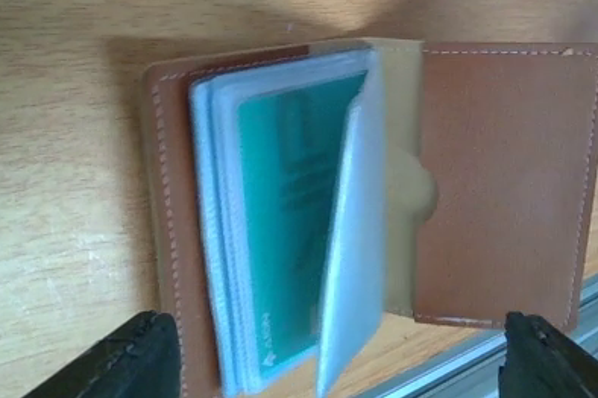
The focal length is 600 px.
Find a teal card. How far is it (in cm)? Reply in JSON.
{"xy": [290, 131], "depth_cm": 15.9}
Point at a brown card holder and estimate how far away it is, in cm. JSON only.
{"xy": [494, 123], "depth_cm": 18.2}
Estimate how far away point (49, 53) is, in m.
0.139
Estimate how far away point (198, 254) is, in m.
0.155
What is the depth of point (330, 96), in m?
0.169
